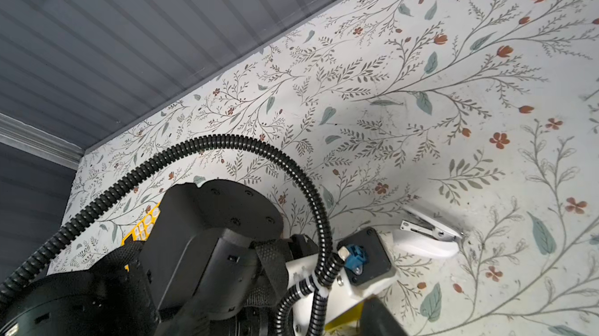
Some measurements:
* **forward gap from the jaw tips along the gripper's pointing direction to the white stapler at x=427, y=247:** 5.9 in
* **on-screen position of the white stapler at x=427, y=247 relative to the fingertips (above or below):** above
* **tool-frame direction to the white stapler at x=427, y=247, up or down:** down
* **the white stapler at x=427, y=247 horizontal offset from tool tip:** 5.5 in to the right
